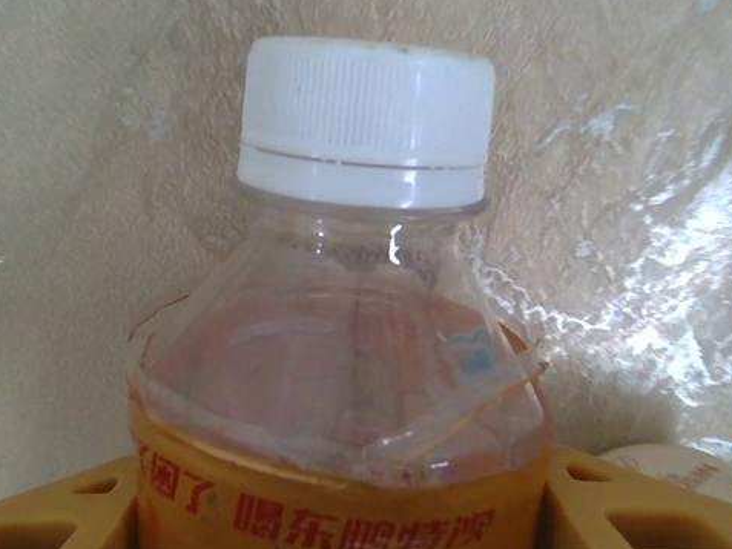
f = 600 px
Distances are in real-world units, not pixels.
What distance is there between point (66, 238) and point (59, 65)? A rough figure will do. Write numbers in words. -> Three centimetres
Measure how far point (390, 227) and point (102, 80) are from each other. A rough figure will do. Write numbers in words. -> Seven centimetres
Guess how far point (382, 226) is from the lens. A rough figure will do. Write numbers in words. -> Eight centimetres
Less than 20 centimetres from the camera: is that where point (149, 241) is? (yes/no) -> Yes
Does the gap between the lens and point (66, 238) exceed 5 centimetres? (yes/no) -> Yes
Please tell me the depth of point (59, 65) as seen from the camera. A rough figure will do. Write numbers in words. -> Eleven centimetres
